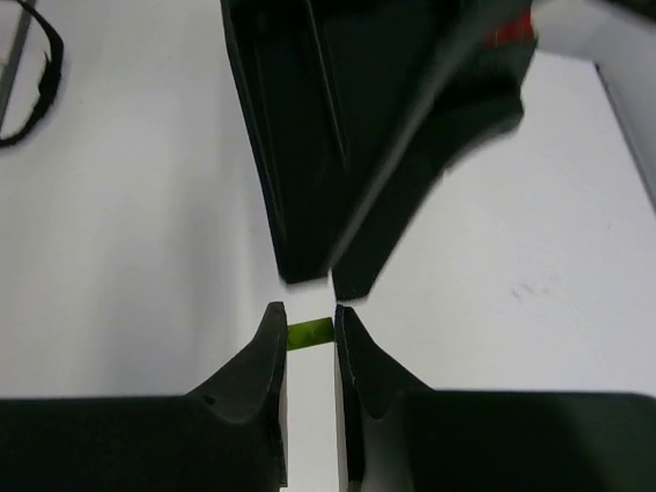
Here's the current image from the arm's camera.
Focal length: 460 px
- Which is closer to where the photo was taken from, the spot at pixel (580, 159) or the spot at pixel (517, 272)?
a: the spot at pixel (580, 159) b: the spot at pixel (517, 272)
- b
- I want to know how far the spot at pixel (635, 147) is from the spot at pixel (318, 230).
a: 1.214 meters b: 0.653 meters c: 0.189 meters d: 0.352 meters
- b
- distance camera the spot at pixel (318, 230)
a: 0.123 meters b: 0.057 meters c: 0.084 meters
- a
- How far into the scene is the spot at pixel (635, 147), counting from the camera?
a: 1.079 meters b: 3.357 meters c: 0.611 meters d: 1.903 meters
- c
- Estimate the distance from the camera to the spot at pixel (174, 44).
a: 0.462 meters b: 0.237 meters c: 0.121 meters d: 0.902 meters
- a
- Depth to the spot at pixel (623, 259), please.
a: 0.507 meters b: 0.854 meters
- a
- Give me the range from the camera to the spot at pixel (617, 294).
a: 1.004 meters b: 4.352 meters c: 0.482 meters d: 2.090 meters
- c
